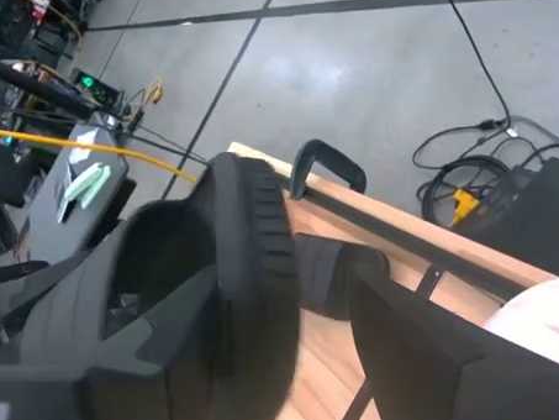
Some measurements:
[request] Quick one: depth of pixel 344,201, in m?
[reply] The depth is 0.578 m.
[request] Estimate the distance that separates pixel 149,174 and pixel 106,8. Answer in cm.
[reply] It comes to 398.1 cm.
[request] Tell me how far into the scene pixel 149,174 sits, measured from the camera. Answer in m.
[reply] Looks like 3.037 m.
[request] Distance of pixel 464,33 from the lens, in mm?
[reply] The depth is 1586 mm.
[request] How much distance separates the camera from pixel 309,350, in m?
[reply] It's roughly 0.548 m from the lens.
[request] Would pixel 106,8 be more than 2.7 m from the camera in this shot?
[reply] yes
